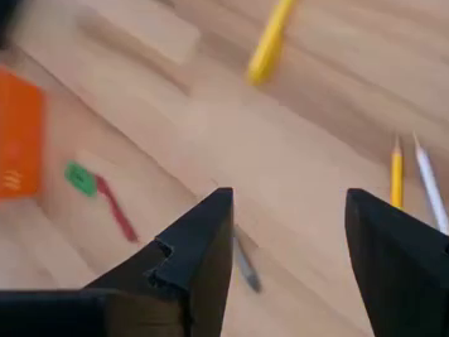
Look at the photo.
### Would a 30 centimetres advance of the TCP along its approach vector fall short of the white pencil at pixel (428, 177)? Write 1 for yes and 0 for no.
0

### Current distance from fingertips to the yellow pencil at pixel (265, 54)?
26.1 centimetres

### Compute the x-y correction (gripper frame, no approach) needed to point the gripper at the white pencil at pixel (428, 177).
right 11.1 centimetres and down 7.5 centimetres

